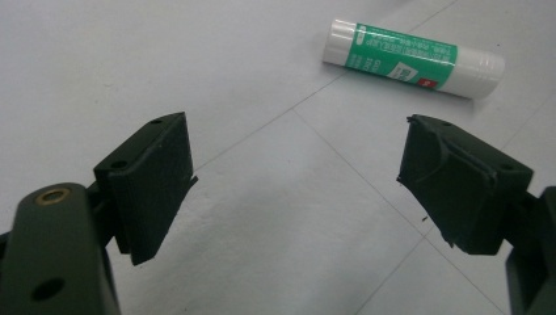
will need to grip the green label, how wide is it 2.4 cm
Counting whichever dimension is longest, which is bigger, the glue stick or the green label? the glue stick
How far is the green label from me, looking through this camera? 15.6 cm
